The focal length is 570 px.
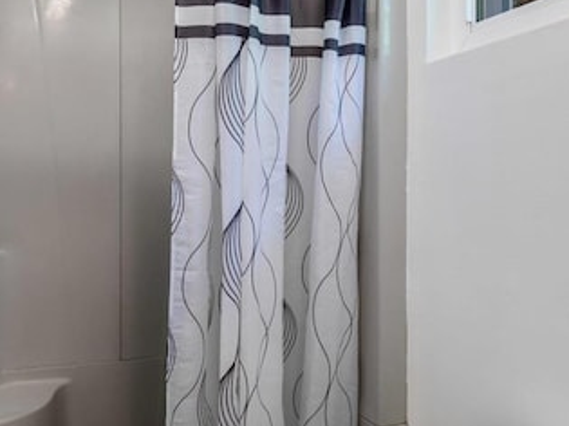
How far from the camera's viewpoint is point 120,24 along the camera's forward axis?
6.43 ft

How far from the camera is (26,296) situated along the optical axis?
1.83m

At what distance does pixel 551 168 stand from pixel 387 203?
0.40 meters

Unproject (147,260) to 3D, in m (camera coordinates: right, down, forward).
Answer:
(-0.50, 0.17, 2.00)

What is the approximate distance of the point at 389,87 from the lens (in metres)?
1.42

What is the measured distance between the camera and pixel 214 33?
1293mm

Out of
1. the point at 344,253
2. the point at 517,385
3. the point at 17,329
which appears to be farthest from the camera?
the point at 17,329

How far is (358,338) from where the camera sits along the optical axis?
1457 millimetres

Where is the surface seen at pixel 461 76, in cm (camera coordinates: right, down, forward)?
(37, -29, 130)

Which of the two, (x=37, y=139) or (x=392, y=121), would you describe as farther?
(x=37, y=139)

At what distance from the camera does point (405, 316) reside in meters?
1.45

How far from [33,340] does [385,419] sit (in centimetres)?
116

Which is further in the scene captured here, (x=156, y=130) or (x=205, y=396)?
(x=156, y=130)

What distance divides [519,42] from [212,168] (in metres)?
0.66

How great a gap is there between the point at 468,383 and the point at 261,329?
45cm

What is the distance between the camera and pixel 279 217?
4.40ft

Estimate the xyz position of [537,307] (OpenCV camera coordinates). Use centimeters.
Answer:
(46, 18, 113)

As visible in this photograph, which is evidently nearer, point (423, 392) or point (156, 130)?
point (423, 392)

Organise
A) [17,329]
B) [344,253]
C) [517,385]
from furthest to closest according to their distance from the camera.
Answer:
[17,329] > [344,253] > [517,385]

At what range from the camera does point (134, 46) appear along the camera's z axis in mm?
1986

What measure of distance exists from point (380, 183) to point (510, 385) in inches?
20.1

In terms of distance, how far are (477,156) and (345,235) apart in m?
0.34

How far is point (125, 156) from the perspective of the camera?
1.97 meters
